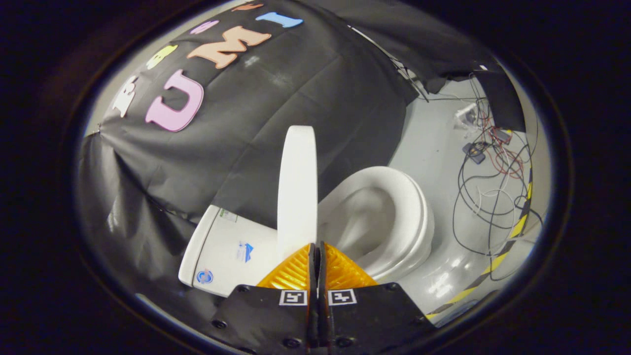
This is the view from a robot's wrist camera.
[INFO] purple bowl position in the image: Not in the image.
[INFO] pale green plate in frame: False.
